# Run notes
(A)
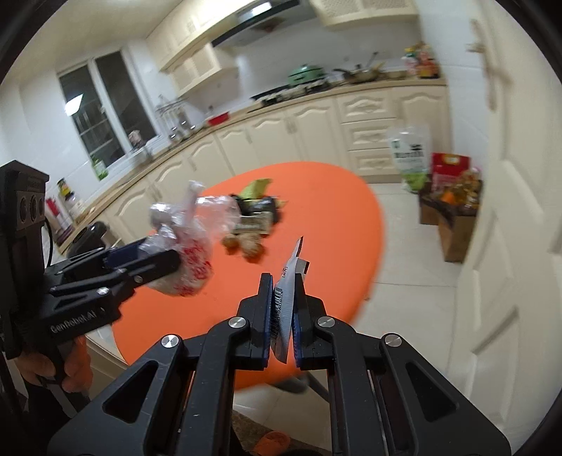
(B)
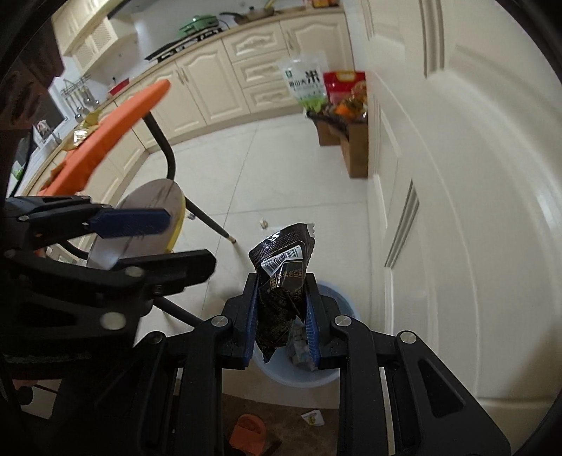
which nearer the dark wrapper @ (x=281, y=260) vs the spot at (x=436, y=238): The dark wrapper @ (x=281, y=260).
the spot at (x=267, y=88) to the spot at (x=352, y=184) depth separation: 0.38 metres.
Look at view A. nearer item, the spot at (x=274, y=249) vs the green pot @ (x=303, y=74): The spot at (x=274, y=249).
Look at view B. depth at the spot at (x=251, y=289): 0.10 metres.
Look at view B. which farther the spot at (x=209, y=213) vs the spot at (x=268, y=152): The spot at (x=268, y=152).
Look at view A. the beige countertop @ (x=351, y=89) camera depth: 1.23 metres.
